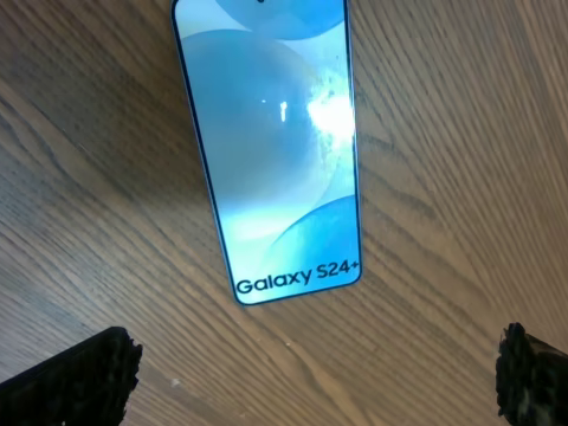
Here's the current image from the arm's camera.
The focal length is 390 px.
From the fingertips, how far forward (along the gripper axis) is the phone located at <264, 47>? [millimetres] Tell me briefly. Looks like 112 millimetres.
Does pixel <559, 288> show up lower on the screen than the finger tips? No.
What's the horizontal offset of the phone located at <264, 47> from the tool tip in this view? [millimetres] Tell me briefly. For the phone located at <264, 47>: 25 millimetres left.
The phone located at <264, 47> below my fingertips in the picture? No.
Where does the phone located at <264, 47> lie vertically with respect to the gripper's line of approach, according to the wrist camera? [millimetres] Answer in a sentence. I'd say 63 millimetres up.
